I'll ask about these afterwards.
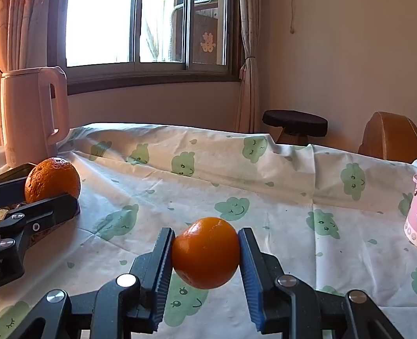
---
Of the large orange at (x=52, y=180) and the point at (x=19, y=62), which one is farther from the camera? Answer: point at (x=19, y=62)
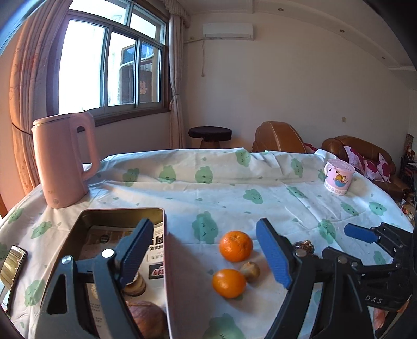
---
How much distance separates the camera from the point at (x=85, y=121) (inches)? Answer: 10.5
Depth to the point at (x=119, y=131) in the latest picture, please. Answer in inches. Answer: 52.1
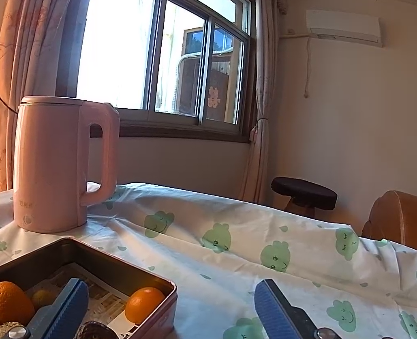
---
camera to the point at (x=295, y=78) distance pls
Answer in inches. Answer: 94.2
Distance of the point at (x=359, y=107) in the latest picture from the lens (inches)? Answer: 80.2
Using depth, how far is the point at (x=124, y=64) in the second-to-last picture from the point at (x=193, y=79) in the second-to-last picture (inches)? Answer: 48.8
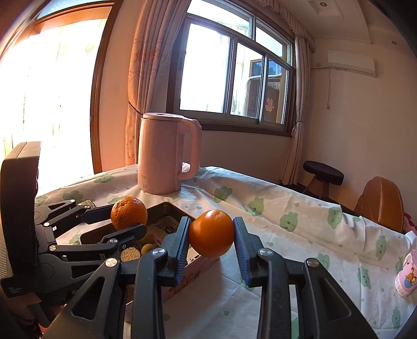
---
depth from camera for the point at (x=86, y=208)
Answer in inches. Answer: 5.7
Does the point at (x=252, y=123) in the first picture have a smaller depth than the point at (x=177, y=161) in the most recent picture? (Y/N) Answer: N.
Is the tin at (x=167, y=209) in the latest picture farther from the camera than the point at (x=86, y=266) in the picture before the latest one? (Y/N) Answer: Y.
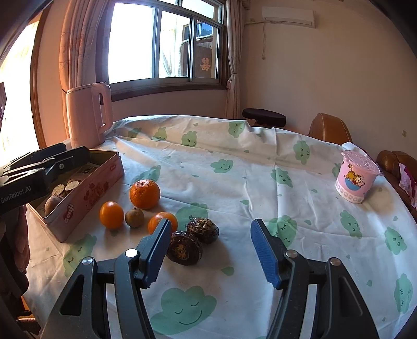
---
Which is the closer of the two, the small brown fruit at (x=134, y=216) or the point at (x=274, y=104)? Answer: small brown fruit at (x=134, y=216)
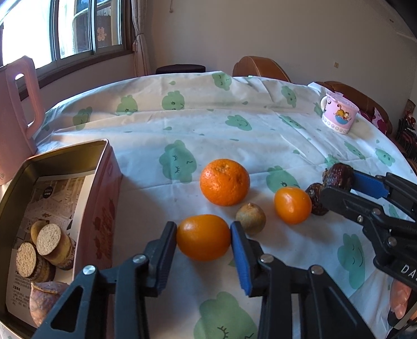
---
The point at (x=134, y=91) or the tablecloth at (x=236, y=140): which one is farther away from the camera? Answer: point at (x=134, y=91)
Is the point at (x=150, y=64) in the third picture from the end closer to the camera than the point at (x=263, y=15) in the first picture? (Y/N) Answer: Y.
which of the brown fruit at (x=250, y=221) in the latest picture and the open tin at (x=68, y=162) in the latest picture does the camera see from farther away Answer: open tin
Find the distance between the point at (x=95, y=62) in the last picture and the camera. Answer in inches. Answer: 42.9
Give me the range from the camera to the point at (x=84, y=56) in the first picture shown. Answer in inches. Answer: 45.9
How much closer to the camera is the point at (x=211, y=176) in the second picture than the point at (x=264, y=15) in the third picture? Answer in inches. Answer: 64.7
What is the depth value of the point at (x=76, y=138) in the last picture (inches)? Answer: 9.0
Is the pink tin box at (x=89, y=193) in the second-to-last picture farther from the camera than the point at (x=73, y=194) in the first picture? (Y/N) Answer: Y.
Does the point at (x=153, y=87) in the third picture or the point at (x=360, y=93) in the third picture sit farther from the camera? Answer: point at (x=360, y=93) in the third picture
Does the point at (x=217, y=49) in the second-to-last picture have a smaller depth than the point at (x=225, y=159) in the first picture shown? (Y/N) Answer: N.
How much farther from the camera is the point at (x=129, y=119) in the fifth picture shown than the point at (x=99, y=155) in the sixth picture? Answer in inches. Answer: 12.0
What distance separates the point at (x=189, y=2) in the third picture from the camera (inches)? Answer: 59.8
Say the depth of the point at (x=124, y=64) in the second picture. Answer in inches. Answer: 48.7
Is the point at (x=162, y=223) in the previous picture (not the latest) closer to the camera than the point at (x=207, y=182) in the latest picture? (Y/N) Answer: Y.
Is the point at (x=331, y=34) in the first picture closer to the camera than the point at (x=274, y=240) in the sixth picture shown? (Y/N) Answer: N.
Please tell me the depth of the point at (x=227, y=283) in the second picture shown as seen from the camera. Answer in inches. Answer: 5.6
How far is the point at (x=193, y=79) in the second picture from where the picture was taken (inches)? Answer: 86.7
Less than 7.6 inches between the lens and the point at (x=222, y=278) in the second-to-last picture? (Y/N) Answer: Y.
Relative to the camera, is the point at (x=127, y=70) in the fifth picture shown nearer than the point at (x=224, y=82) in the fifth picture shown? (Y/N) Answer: Y.
